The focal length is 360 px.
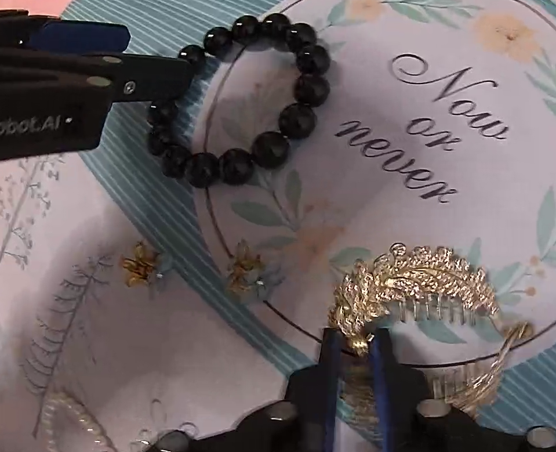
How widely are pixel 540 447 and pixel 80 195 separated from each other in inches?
10.47

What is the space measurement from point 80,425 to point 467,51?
1.108 feet

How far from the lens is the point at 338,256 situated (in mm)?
158

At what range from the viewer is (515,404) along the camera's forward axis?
0.123 metres

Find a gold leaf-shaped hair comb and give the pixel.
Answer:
(418,292)

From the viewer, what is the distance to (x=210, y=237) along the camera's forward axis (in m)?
0.180

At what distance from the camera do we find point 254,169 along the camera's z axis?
0.175 meters

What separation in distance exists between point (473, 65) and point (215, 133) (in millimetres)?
143

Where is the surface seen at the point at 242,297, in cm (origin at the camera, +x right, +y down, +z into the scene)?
(-1.8, 3.4, 17.0)

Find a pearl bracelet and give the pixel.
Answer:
(76, 436)

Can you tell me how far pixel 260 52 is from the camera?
7.45 inches

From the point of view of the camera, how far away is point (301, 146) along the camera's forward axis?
0.565 feet

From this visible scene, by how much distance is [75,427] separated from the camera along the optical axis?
196 mm

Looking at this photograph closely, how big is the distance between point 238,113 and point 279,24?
0.181ft

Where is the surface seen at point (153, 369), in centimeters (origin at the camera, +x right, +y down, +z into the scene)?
(-7.3, 7.8, 18.0)

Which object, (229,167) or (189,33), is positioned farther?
(189,33)

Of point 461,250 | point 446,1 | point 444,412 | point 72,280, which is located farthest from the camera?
point 72,280

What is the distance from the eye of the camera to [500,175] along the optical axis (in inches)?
5.56

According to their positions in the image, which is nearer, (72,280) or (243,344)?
(243,344)
